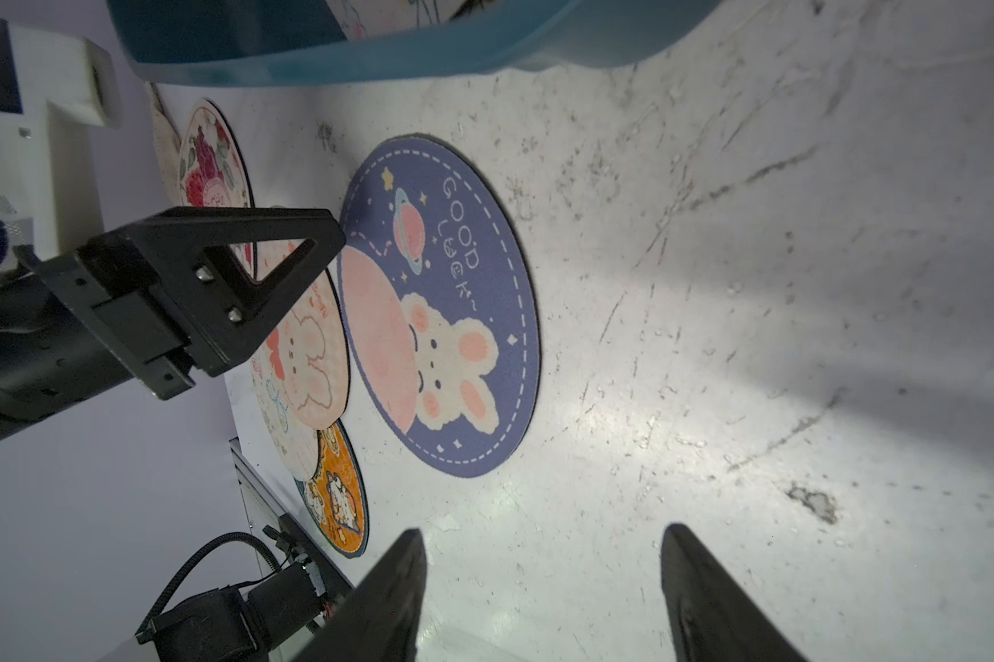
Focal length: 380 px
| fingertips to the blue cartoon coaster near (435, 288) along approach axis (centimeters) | 13.3 |
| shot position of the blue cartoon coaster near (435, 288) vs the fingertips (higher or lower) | higher |
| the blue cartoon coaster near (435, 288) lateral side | left |
